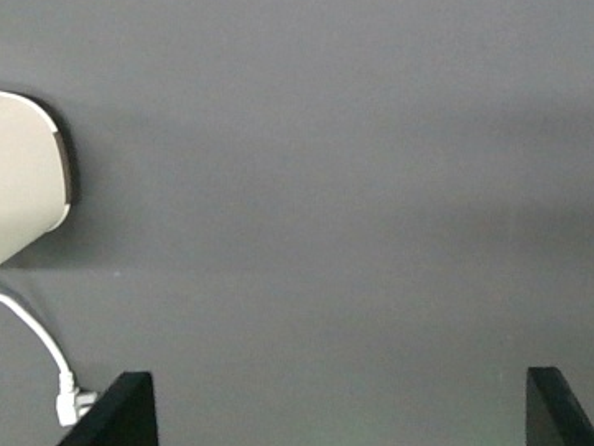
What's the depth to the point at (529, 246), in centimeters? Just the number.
55.2

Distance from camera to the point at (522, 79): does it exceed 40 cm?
yes

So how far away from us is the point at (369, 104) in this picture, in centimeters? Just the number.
53.2

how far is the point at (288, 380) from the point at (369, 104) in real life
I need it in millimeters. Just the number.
301

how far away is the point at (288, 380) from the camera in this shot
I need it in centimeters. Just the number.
66.9

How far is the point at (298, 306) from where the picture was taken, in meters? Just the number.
0.630

